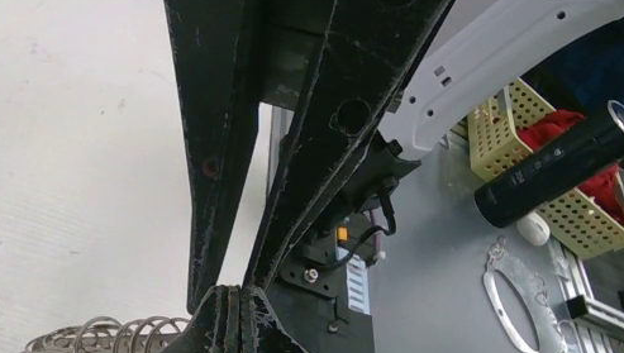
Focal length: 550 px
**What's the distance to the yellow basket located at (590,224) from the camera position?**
Its depth is about 35.4 inches.

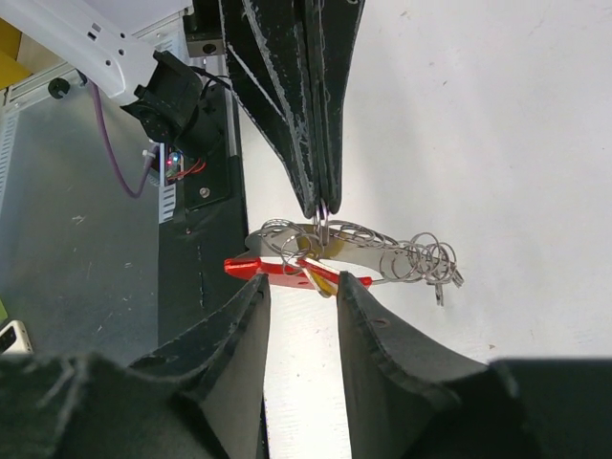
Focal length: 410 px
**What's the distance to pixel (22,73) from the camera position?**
Its depth is about 87.9 inches.

